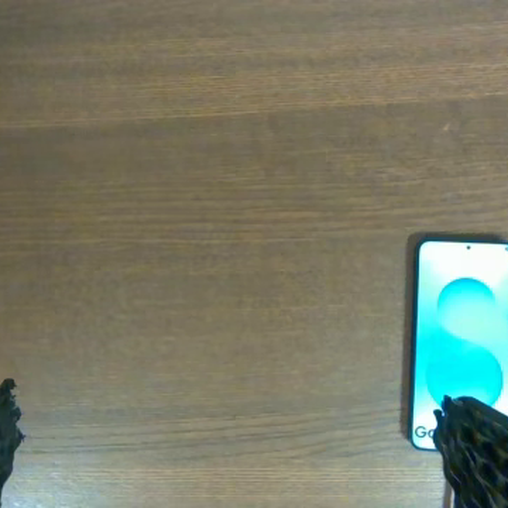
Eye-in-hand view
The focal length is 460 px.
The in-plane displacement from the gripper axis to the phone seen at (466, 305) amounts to 17 cm to the right and 11 cm down.
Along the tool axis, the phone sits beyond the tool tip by 22 cm.
